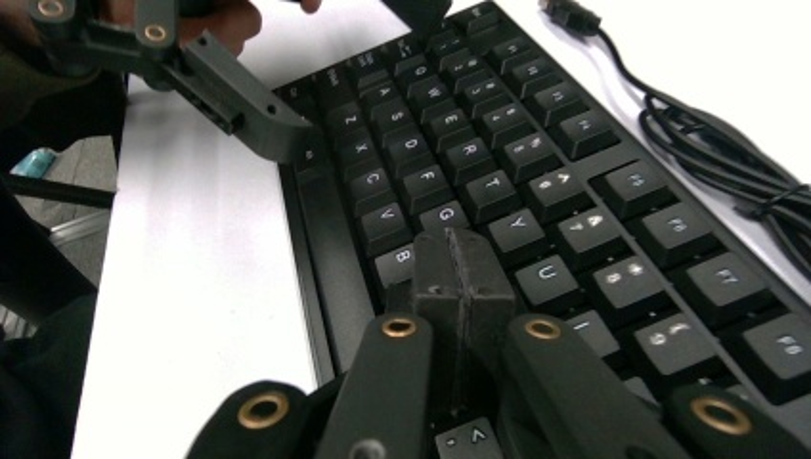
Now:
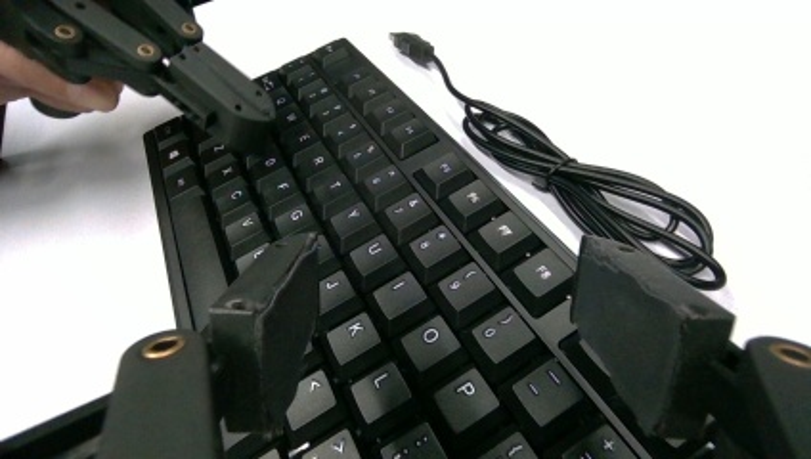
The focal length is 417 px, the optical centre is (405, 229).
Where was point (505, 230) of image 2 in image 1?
[728, 276]
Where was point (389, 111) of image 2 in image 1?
[556, 98]
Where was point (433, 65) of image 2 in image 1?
[595, 41]
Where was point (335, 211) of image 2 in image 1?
[494, 215]
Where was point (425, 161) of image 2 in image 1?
[605, 167]
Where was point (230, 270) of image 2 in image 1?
[366, 267]
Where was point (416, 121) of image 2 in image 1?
[591, 114]
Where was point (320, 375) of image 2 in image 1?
[484, 423]
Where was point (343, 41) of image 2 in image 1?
[491, 4]
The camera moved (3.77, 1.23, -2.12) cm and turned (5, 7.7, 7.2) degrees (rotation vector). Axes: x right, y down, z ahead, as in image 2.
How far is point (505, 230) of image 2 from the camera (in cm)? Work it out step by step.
In image 1: (728, 276)
Lens distortion: small
Without the rotation = (728, 276) rotated by (-5, -7.7, -7.2) degrees = (654, 273)
Parallax in x = 654 − 505 = 149 px
Pixels from centre = 654 − 405 = 249 px
Depth = (focal length × move right − pixels from centre × move ahead) ÷ parallax = (417 × 3.77 − 249 × (-2.12)) ÷ 149 = (1572.09 − (-527.88)) ÷ 149 = 2099.97 ÷ 149 = 14.1 cm
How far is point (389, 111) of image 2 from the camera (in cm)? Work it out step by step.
In image 1: (556, 98)
Lens distortion: small
Without the rotation = (556, 98) rotated by (-5, -7.7, -7.2) degrees = (478, 128)
Parallax in x = 478 − 389 = 89 px
Pixels from centre = 478 − 405 = 73 px
Depth = (focal length × move right − pixels from centre × move ahead) ÷ parallax = (417 × 3.77 − 73 × (-2.12)) ÷ 89 = (1572.09 − (-154.76)) ÷ 89 = 1726.85 ÷ 89 = 19.4 cm
